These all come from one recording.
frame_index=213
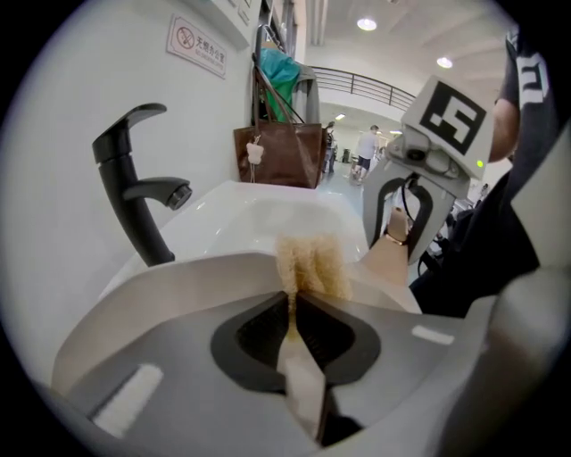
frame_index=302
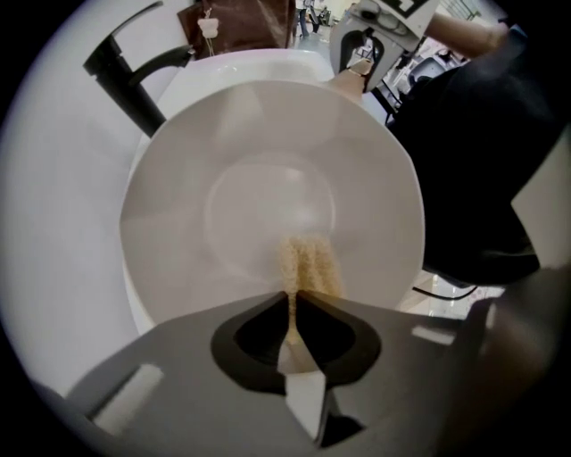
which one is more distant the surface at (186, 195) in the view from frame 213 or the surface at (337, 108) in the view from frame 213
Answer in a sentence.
The surface at (337, 108) in the view from frame 213 is deeper.

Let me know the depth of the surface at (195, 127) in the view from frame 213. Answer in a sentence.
Its depth is about 26cm.

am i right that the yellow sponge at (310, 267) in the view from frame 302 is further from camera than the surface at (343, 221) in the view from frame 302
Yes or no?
No.

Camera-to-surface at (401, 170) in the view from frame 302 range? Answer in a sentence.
I'd say 12cm.

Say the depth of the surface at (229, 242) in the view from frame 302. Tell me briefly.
18cm, roughly.

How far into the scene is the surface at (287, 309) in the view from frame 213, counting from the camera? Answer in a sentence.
I'd estimate 10cm.

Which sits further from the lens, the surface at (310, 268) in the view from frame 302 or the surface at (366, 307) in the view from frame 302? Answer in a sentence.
The surface at (310, 268) in the view from frame 302 is more distant.

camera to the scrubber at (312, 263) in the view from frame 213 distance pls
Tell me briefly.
Roughly 11cm.

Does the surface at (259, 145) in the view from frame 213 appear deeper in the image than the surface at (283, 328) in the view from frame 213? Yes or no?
Yes.

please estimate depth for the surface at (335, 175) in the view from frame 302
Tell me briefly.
Approximately 19cm.

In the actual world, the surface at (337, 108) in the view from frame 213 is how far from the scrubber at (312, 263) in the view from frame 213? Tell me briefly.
Estimated: 426cm.

